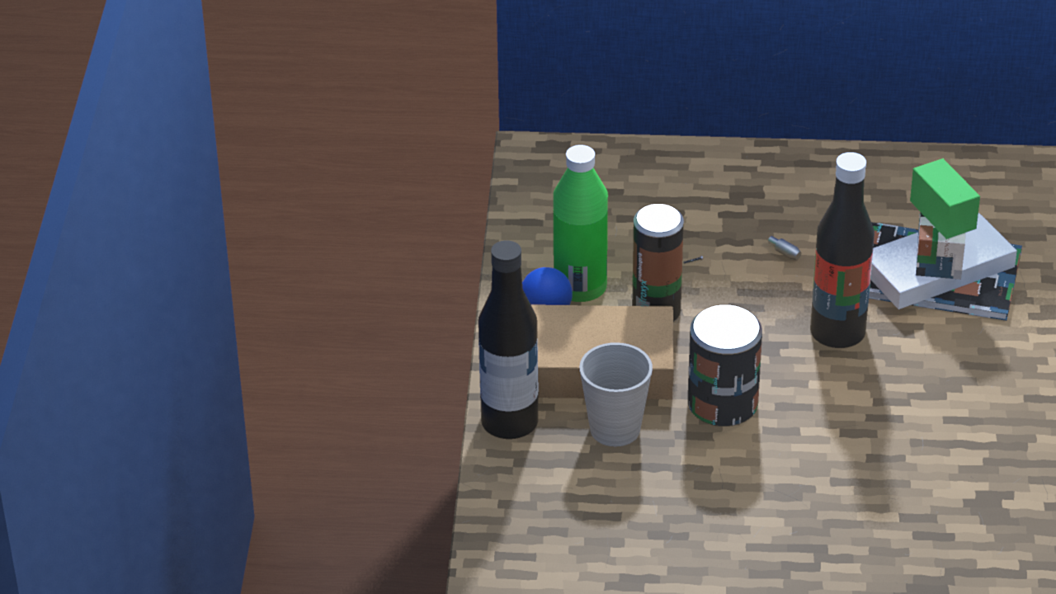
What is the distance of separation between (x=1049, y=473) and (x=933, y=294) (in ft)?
0.915

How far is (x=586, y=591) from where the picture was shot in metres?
2.838

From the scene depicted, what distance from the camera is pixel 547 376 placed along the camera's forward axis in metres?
3.028

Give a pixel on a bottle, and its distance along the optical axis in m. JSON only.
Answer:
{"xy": [843, 260], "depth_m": 3.022}

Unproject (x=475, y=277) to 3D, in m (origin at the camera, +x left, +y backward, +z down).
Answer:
(0.076, -4.227, -0.028)

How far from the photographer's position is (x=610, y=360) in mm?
2990

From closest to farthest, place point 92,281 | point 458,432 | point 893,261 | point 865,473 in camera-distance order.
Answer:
point 92,281 < point 865,473 < point 893,261 < point 458,432

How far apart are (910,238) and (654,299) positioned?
305mm

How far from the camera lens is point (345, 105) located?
4.545 meters

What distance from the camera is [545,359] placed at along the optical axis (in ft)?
9.937

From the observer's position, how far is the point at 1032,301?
3157 mm

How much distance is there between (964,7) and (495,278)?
2.815 feet

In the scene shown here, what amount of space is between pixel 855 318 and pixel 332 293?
4.235 ft

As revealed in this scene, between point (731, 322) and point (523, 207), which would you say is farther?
point (523, 207)

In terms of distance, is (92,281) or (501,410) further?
(501,410)

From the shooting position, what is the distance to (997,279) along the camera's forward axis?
3170 millimetres

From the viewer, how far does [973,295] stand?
3149mm

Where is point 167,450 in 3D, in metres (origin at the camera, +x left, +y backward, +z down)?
(0.396, -3.177, 0.168)
